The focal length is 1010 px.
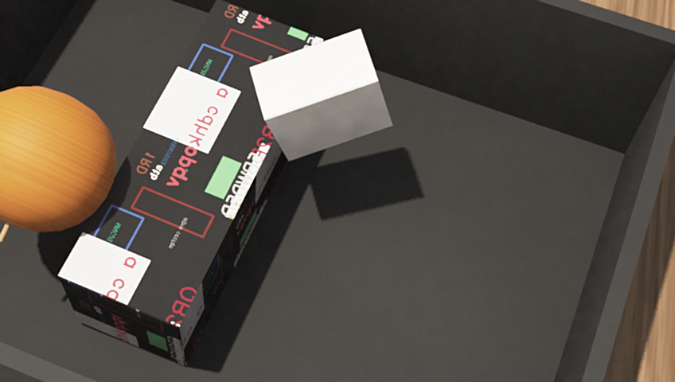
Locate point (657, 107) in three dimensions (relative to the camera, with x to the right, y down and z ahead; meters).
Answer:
(0.176, -0.046, 0.557)

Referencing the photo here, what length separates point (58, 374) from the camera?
45.6 centimetres

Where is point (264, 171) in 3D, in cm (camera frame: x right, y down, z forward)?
(-4.2, -1.1, 58.0)

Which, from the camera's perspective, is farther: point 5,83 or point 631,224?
point 5,83

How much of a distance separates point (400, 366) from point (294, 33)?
204 mm

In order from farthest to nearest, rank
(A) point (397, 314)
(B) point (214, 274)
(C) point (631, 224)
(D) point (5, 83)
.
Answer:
(D) point (5, 83) > (A) point (397, 314) > (B) point (214, 274) > (C) point (631, 224)

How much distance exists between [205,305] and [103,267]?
0.067 m

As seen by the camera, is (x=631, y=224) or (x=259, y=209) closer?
(x=631, y=224)

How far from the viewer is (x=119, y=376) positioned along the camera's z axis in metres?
0.576

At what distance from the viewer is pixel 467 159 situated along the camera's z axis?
64.5 centimetres

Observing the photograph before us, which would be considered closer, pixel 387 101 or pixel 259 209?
pixel 259 209

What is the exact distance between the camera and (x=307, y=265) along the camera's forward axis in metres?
0.610

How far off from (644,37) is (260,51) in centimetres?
21.6

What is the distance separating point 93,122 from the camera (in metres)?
0.516

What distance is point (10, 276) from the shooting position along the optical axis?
0.604 metres

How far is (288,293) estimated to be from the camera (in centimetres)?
60.1

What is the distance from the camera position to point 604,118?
0.624 m

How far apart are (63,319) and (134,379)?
0.189ft

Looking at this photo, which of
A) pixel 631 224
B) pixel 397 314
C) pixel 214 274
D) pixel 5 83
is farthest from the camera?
pixel 5 83

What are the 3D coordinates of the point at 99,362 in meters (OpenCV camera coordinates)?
(-0.137, 0.098, 0.580)

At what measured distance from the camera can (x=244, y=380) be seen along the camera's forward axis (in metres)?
0.576

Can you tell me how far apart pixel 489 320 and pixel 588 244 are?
8.1 centimetres

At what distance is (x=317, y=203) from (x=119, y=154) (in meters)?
0.131
